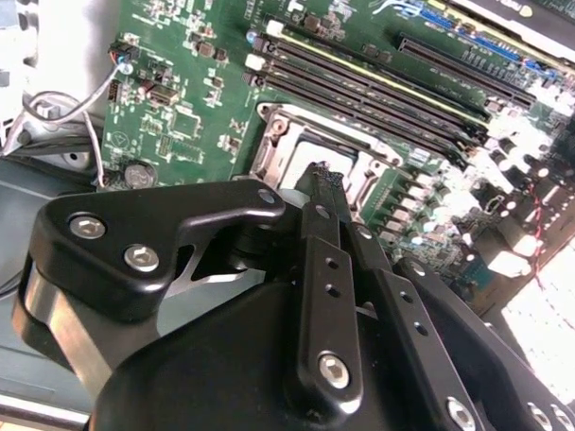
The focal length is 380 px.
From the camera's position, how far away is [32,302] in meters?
0.076

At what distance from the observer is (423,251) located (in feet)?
0.964

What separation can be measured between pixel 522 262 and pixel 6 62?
313 mm

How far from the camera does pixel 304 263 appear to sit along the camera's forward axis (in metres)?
0.091

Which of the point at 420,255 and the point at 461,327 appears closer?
the point at 461,327

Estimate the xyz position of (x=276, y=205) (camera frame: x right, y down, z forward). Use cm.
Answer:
(-0.3, -0.3, 11.2)

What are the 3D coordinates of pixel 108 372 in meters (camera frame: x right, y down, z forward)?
(-0.030, 0.026, 0.062)

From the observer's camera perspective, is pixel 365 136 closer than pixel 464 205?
Yes

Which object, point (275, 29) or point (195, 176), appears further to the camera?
point (195, 176)

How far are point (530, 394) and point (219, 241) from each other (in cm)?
8.4

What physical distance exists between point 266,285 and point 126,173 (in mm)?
210

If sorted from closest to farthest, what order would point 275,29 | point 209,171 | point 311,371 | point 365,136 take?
point 311,371 < point 275,29 < point 365,136 < point 209,171

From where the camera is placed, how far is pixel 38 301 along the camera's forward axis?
0.075m

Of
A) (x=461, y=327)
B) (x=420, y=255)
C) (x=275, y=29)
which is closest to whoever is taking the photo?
(x=461, y=327)

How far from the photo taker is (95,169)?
0.292 m

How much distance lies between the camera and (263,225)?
0.109 meters

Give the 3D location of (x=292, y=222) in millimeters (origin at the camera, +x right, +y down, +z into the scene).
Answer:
(2, 2, 118)

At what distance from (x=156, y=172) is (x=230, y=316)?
0.216m

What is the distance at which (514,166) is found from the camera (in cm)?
25.0

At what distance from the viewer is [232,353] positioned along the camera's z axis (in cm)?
6.7

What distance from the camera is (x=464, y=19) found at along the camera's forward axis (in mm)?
145

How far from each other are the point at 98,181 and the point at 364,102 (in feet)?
0.597

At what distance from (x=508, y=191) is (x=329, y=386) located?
0.251m
